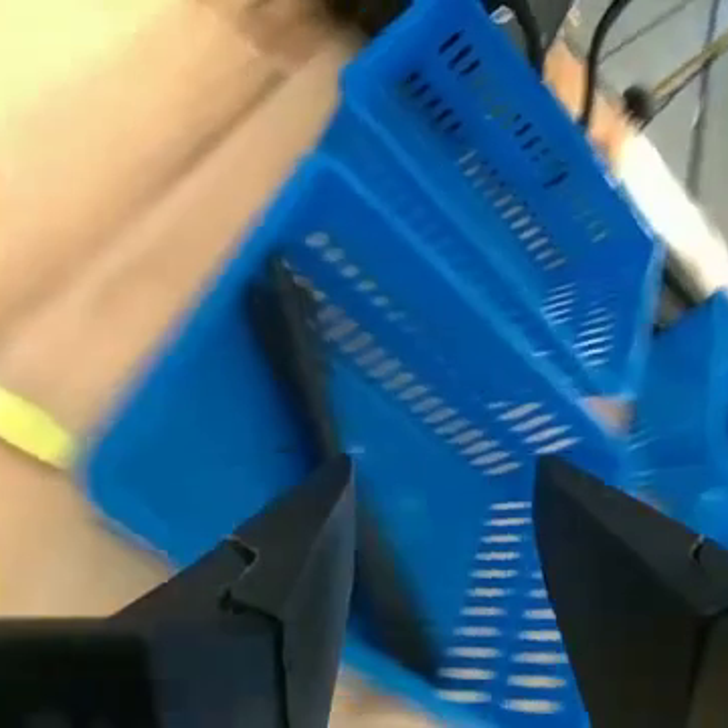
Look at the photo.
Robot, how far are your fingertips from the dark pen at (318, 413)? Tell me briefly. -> Approximately 10.2 cm.
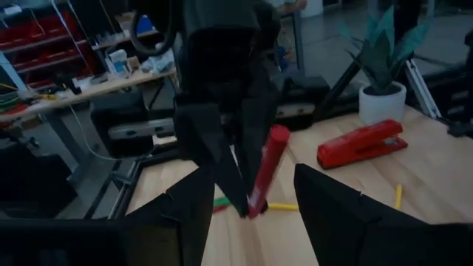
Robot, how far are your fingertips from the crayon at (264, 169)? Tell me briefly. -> Approximately 0.5 cm.
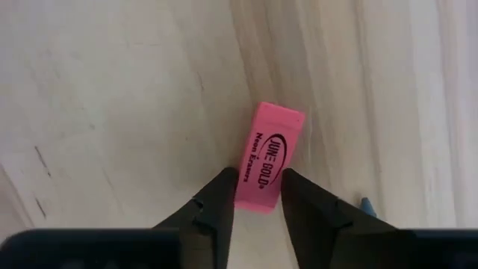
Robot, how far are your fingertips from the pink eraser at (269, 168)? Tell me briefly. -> Approximately 2.2 cm.
